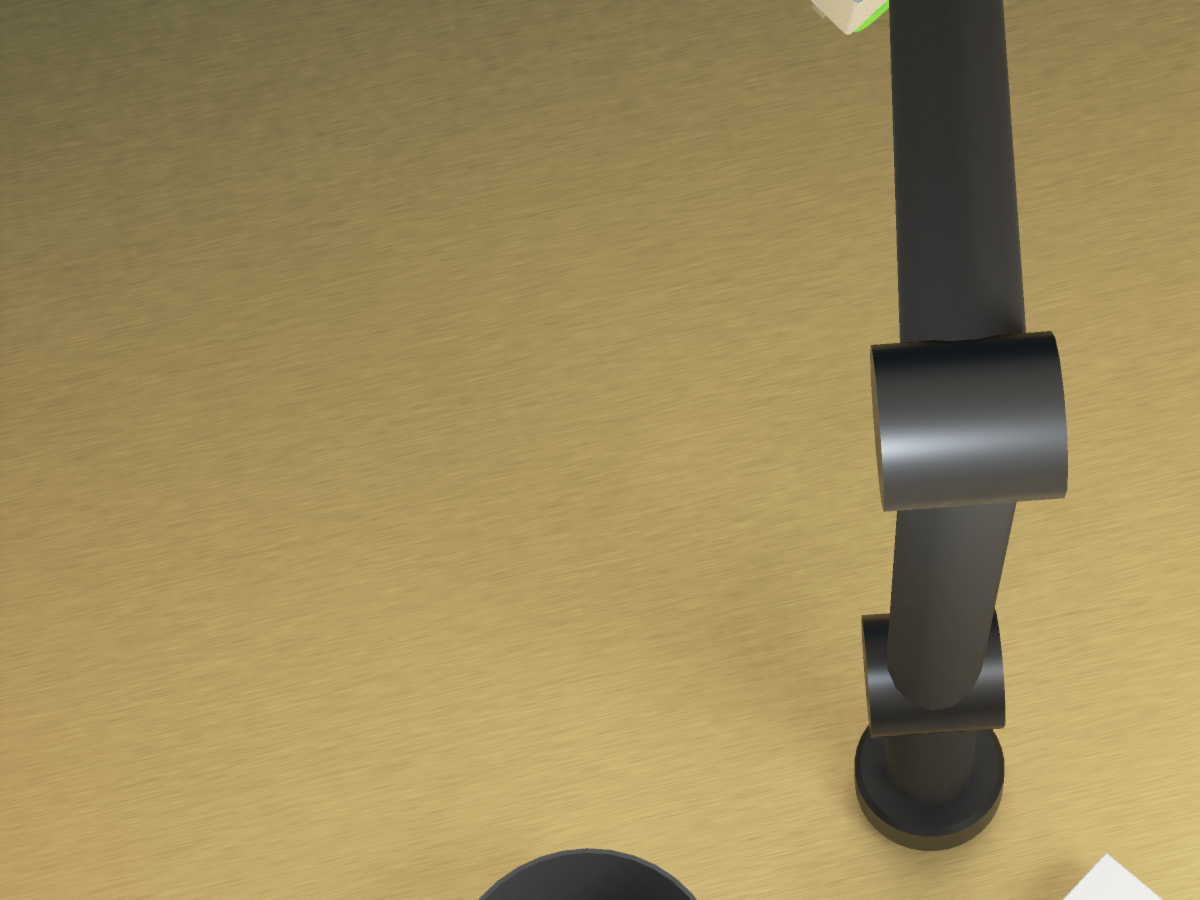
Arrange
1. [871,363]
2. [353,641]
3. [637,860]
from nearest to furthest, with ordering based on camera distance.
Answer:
[871,363], [637,860], [353,641]

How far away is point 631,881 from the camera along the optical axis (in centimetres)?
193.9

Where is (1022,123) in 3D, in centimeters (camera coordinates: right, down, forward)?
(30.5, -23.6, 223.4)

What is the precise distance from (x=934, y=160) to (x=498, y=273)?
81.5cm

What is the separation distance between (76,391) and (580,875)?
53.9 centimetres

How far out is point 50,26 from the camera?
2.345 metres

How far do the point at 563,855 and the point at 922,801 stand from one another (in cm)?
23.5

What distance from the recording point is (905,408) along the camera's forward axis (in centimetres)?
132.2

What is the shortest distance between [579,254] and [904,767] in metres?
0.488

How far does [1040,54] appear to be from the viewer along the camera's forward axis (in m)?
2.260

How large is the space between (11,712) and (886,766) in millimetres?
591

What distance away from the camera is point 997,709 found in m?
1.816

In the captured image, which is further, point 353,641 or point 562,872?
point 353,641

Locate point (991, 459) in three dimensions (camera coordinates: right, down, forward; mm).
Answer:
(167, 4, 1324)

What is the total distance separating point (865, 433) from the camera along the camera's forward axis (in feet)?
6.990

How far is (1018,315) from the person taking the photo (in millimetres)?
1377

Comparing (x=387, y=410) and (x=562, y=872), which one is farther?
(x=387, y=410)

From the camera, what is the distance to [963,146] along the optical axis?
1432 millimetres

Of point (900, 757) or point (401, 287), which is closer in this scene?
point (900, 757)

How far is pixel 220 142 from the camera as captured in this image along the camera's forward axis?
89.92 inches

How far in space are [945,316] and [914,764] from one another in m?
0.606

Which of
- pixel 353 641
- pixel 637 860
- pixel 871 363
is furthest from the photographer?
pixel 353 641

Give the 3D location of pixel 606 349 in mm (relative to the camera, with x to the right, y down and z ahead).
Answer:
(5, -71, 2177)
